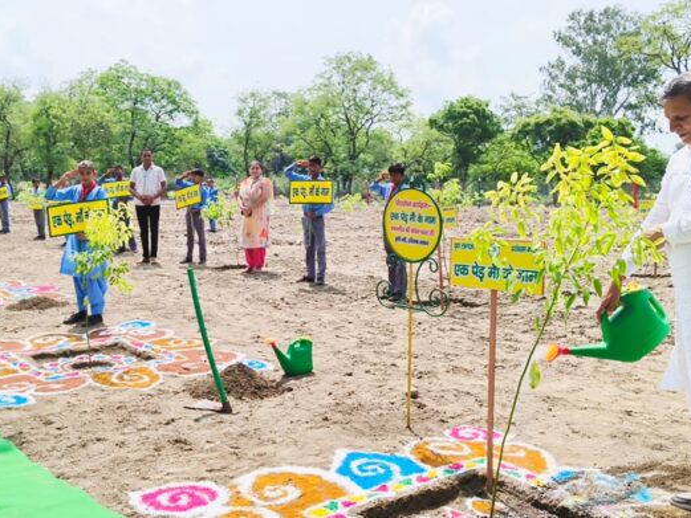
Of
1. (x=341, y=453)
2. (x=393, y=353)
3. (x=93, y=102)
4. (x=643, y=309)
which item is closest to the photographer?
(x=643, y=309)

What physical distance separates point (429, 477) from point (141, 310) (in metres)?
5.70

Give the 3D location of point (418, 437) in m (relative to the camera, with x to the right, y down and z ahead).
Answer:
(0.45, 1.11, 4.38)

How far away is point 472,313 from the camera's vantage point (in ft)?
29.4

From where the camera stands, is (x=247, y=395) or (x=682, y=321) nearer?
(x=682, y=321)

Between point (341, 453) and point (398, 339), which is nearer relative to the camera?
point (341, 453)

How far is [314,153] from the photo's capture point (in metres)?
54.3

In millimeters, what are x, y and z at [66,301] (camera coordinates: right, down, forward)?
(-3668, 559, 9017)

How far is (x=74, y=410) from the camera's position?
4.86m

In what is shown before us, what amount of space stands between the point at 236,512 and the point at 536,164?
3430 cm

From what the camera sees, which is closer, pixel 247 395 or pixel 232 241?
pixel 247 395

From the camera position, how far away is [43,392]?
5272 millimetres

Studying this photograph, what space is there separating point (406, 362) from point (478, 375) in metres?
0.69

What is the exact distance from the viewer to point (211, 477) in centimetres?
376

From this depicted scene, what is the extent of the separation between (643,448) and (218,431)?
2.60 metres

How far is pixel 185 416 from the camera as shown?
4744 millimetres

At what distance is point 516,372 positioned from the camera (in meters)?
6.07

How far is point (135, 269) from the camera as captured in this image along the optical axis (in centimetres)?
1230

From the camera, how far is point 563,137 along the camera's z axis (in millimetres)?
38158

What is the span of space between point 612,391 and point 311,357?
236 centimetres

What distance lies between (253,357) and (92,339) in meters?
1.73

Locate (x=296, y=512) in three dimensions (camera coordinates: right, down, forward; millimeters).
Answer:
(-238, 1224, 3367)

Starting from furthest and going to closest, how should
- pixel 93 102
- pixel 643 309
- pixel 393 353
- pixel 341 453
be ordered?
pixel 93 102 → pixel 393 353 → pixel 341 453 → pixel 643 309
